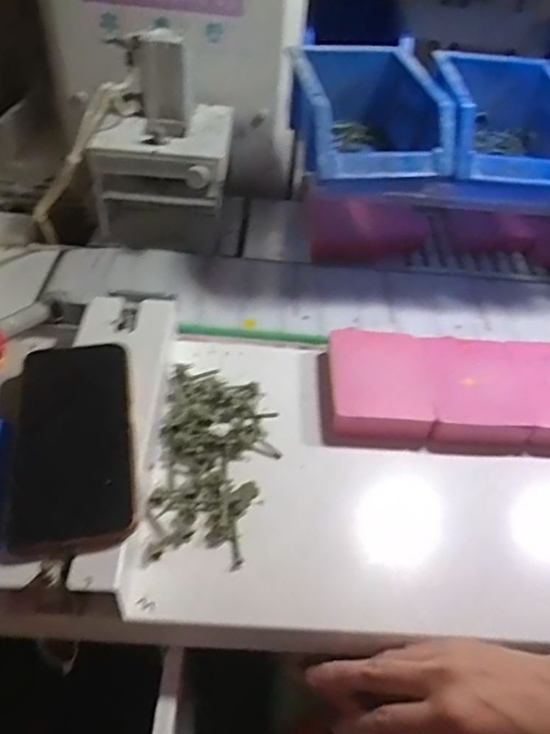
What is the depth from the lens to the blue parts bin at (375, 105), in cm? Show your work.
Edges: (299, 116), (455, 116)
Real size parallel to the image plane ~ 15.1 cm
Size in the image = 455 - 299 = 156 px
Focal length ~ 580 px
Distance = focal length * real size / size in the image = 580 * 15.1 / 156 = 56.1 cm
